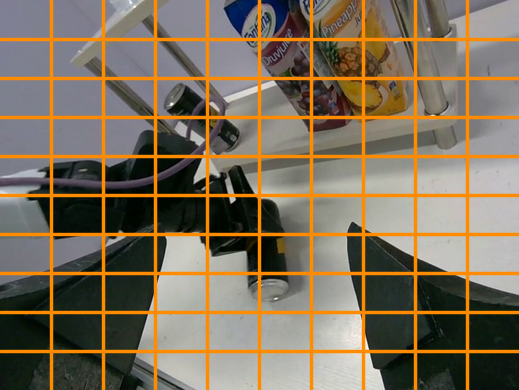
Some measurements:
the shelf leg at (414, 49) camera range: 336 millimetres
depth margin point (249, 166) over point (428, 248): 302 millimetres
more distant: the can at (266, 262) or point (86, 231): the can at (266, 262)
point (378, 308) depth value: 107 millimetres
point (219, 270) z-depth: 555 millimetres
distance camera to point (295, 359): 389 millimetres
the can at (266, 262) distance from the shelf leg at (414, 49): 305 millimetres
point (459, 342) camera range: 62 millimetres
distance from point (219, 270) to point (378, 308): 474 millimetres
